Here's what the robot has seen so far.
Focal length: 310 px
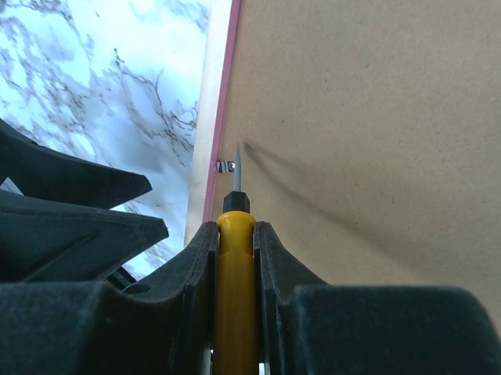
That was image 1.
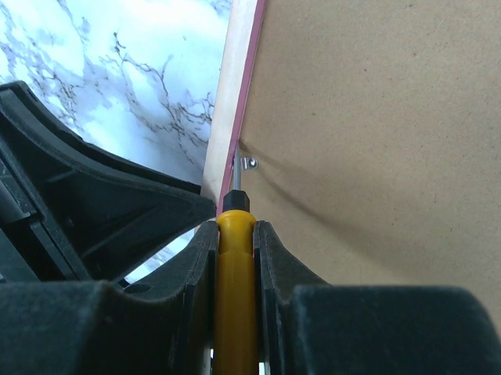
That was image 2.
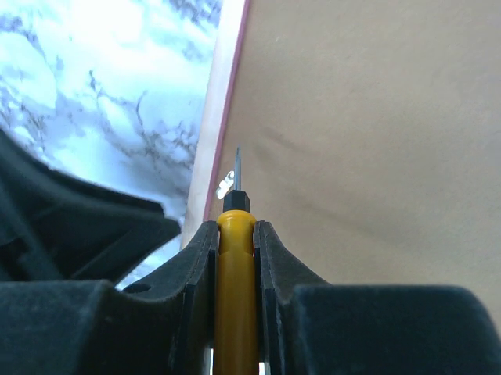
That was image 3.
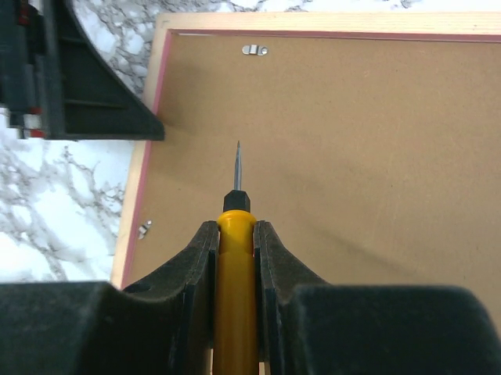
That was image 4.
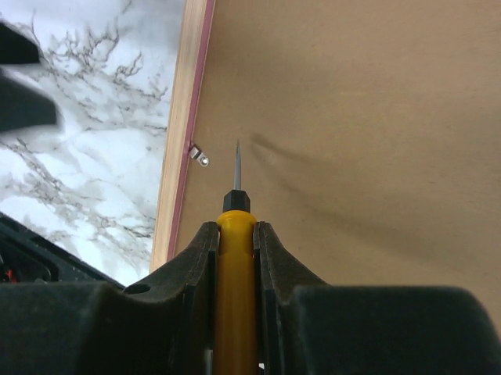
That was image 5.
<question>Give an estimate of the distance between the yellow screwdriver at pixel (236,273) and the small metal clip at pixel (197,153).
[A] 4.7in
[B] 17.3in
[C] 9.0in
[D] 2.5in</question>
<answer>[A] 4.7in</answer>
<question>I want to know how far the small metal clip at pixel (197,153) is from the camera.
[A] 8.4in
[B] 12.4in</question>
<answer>[A] 8.4in</answer>
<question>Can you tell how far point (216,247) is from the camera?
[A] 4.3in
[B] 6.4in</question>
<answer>[A] 4.3in</answer>
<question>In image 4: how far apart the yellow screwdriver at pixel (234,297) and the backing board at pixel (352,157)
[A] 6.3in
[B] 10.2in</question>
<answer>[A] 6.3in</answer>
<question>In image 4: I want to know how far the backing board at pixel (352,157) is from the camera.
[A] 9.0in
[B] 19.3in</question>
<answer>[A] 9.0in</answer>
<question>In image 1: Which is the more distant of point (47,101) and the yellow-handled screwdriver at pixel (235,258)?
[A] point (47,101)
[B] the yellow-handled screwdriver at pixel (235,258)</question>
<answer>[A] point (47,101)</answer>
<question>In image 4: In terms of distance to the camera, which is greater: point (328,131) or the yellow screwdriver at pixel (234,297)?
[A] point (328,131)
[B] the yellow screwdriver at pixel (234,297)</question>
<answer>[A] point (328,131)</answer>
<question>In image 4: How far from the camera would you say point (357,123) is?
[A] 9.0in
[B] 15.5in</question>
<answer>[A] 9.0in</answer>
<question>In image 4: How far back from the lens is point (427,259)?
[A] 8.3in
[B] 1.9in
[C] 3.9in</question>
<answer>[A] 8.3in</answer>
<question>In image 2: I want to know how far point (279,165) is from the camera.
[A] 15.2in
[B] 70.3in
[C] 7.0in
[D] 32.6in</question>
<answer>[C] 7.0in</answer>
